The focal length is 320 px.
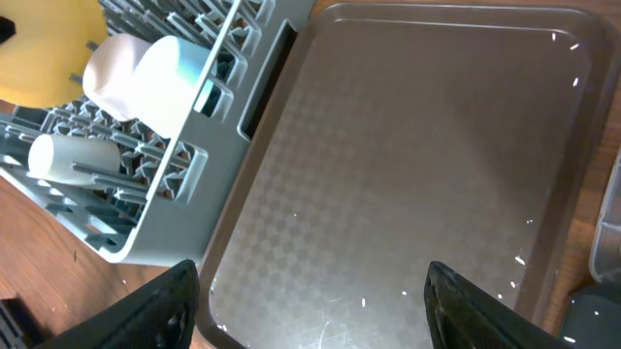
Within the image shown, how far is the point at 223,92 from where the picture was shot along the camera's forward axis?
1.105 feet

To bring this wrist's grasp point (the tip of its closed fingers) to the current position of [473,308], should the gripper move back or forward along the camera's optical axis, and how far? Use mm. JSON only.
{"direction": "back", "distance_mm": 27}

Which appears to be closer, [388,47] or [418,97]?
[418,97]

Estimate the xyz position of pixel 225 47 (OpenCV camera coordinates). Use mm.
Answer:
(-83, -129, 320)

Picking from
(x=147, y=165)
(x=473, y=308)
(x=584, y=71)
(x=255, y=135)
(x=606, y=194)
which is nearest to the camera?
(x=473, y=308)

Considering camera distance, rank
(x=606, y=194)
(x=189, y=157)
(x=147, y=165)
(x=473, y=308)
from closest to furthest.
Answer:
1. (x=473, y=308)
2. (x=606, y=194)
3. (x=189, y=157)
4. (x=147, y=165)

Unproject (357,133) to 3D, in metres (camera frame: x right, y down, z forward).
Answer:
(0.052, -0.042, 0.327)

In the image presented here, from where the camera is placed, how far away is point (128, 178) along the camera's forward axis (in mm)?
430

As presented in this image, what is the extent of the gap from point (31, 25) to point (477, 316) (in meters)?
0.491

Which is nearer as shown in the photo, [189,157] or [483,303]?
[483,303]

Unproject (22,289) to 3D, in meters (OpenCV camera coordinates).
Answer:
(-0.469, 0.191, 0.514)

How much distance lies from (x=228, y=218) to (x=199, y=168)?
0.069 m

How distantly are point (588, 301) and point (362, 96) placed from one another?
250mm

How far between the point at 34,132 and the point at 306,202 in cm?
55.1

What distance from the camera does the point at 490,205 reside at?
259 mm

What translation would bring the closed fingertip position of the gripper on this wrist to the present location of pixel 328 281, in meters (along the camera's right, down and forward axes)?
(0.020, 0.069, 0.206)

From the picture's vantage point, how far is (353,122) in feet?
1.091

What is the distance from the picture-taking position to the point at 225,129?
346mm

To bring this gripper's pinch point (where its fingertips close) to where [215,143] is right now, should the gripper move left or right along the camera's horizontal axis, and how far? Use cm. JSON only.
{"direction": "left", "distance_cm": 9.9}

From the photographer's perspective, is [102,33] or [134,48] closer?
[134,48]

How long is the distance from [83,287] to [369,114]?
1.534ft

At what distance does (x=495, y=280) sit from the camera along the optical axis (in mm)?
244

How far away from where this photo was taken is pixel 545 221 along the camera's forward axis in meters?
0.241

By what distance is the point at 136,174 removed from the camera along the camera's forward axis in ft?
1.424

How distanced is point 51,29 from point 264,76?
25.9cm

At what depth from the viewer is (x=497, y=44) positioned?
289mm

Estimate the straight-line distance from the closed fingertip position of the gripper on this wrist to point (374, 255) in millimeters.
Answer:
207
